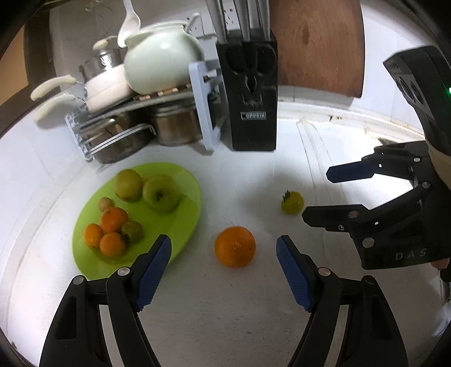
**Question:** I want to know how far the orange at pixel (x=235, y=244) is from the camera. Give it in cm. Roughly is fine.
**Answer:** 15 centimetres

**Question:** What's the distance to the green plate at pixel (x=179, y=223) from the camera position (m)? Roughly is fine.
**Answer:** 0.20 metres

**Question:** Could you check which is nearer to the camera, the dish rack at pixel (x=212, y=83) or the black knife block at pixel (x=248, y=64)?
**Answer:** The black knife block

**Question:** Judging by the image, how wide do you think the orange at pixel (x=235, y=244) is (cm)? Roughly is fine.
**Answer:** 4 centimetres

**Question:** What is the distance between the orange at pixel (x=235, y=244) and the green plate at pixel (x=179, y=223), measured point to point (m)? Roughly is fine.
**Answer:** 0.08 metres

